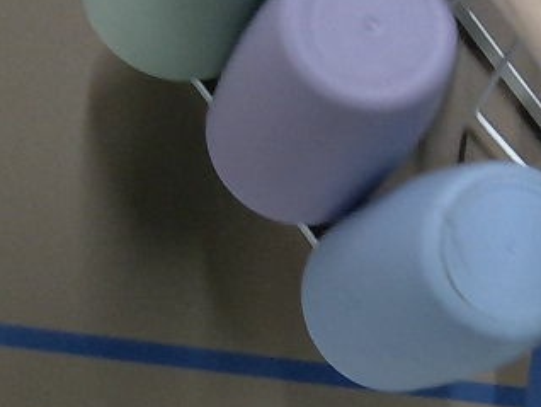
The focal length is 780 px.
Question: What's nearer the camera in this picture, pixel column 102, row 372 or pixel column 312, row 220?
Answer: pixel column 312, row 220

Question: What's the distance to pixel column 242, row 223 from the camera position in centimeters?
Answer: 37.8 cm

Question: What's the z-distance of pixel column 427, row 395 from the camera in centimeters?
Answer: 36.6 cm

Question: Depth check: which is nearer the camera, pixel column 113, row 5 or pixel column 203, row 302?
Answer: pixel column 113, row 5

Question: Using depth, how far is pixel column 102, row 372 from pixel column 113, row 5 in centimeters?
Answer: 16.7 cm

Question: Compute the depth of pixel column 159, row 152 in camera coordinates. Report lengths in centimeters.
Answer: 38.2 cm

